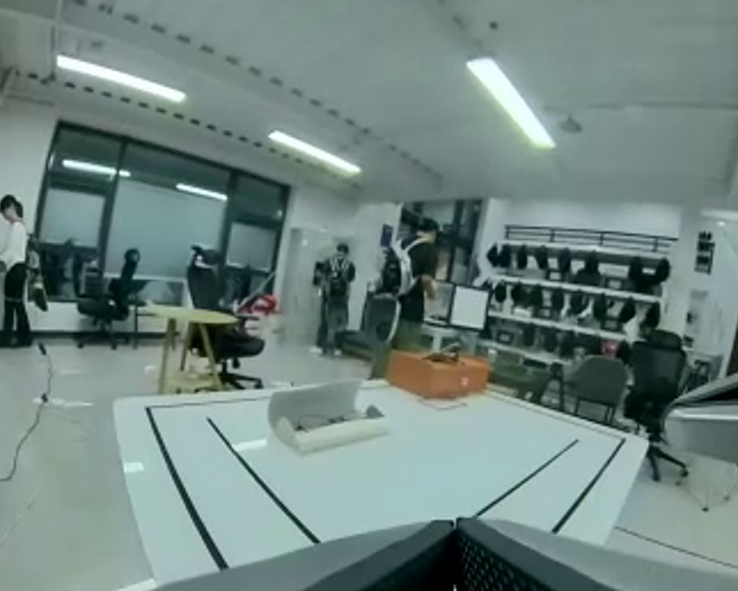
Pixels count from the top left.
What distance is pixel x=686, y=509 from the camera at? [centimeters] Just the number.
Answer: 129.7
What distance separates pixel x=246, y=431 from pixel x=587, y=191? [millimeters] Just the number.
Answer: 4425
